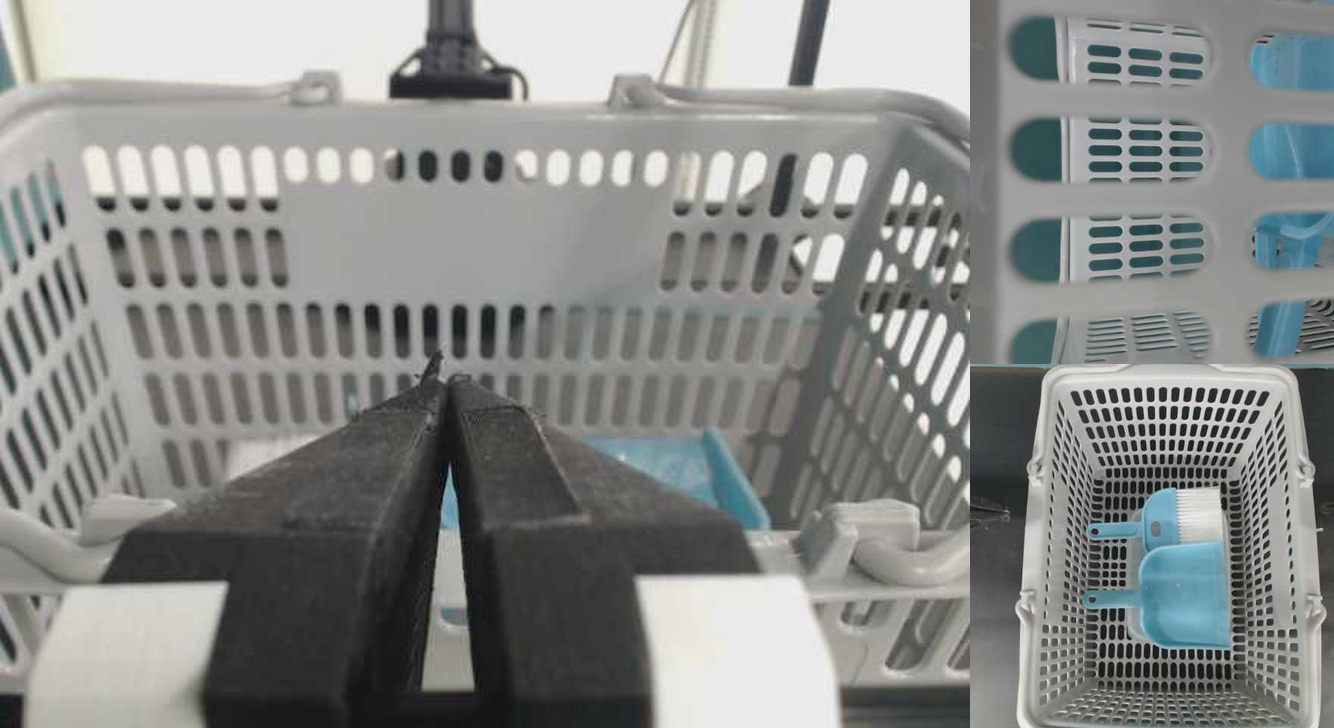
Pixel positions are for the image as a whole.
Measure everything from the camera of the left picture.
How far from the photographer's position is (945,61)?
42.91 inches

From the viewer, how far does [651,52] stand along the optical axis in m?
1.057

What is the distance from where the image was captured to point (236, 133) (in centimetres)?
39.7

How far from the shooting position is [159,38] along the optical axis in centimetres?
106.6

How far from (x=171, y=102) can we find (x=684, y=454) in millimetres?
294

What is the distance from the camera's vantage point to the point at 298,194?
1.400 feet

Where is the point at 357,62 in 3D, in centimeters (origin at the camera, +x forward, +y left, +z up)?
(107.8, 12.2, 33.0)

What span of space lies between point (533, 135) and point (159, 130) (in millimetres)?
154

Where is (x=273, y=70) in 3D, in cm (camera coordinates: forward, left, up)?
(108.2, 21.8, 32.3)

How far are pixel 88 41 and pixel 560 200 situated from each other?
834 millimetres

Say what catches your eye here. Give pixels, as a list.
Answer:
- dustpan (675, 463)

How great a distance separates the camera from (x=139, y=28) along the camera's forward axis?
3.481 feet

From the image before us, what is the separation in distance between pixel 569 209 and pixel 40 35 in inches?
34.03

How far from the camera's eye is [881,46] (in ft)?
3.544

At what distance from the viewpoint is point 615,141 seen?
406 mm
